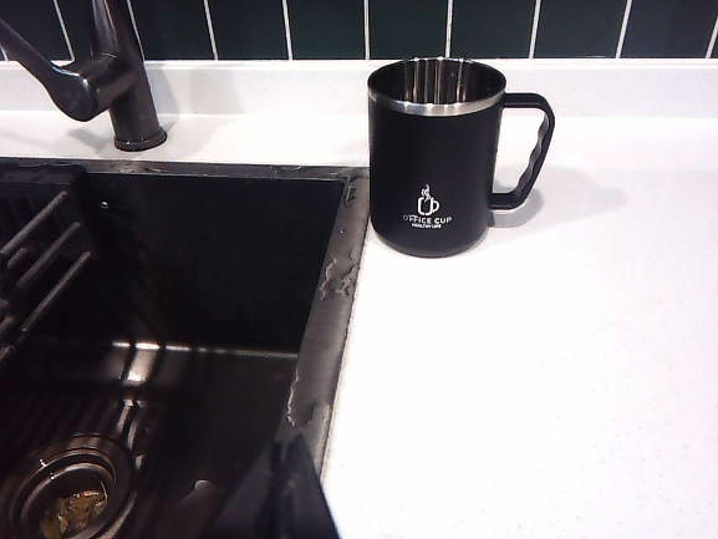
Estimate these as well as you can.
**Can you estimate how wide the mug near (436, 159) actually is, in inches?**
about 4 in

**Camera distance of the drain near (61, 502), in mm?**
about 489 mm

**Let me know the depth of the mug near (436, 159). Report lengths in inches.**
about 13 in

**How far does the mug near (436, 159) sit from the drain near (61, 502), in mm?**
about 433 mm

